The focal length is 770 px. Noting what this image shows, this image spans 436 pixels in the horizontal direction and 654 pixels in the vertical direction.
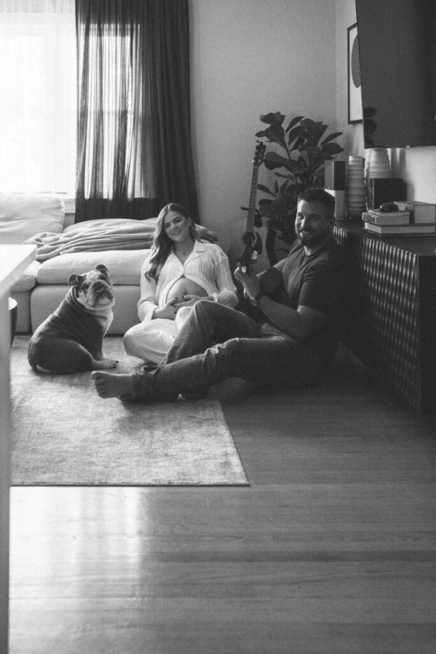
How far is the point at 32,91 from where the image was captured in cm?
596

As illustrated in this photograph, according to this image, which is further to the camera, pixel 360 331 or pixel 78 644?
pixel 360 331

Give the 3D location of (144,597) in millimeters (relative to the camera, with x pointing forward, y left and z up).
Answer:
(1797, 171, -628)

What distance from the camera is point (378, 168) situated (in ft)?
14.2

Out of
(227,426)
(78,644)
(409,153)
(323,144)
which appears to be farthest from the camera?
(323,144)

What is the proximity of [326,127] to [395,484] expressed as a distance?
3592 millimetres

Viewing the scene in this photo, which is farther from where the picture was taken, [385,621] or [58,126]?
[58,126]

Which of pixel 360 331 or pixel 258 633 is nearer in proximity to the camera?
pixel 258 633

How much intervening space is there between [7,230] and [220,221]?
1.65 metres

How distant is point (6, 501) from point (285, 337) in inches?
88.2

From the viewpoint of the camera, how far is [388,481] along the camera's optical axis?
2.50 m

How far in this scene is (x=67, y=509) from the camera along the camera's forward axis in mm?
2305

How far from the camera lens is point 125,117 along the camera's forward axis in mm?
5895

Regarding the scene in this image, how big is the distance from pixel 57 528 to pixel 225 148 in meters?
4.39

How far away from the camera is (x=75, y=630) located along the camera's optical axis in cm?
167

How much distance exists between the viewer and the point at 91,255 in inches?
196

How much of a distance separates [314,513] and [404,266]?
1063mm

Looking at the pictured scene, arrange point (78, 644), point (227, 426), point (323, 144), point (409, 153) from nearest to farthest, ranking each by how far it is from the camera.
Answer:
point (78, 644) → point (227, 426) → point (409, 153) → point (323, 144)

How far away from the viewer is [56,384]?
12.2 ft

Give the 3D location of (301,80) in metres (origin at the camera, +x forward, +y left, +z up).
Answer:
(6.01, -0.65, 1.91)

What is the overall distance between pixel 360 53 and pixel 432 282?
1592 millimetres

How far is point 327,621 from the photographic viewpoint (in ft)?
5.55

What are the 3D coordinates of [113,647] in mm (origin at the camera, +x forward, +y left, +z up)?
(1600, 217, -662)
